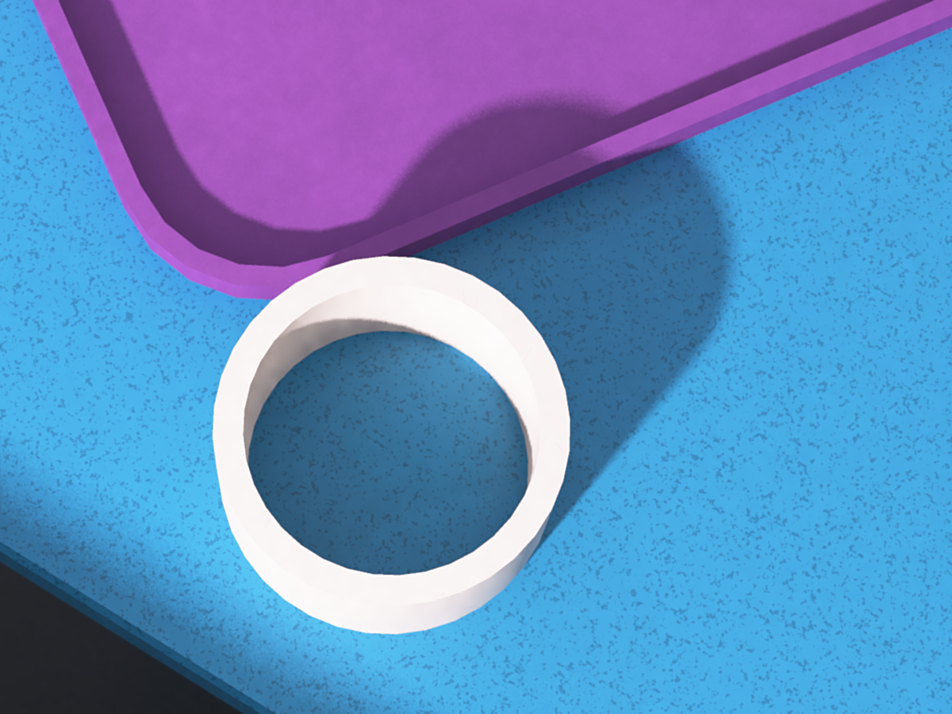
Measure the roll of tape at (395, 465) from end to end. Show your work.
True span ≈ 9.9 cm
Edges: (368, 259), (418, 630)
Apparent span = sqrt((418 - 368)^2 + (630 - 259)^2) = 374 px
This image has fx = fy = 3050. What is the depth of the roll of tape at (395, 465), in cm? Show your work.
Depth = focal length * true span / apparent span = 3050 * 9.9 / 374 = 80.7 cm
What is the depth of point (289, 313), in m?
0.78
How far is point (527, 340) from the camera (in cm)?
78.5
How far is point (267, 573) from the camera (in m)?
0.80
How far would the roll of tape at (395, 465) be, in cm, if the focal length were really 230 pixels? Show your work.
Depth = focal length * true span / apparent span = 230 * 9.9 / 374 = 6.1 cm
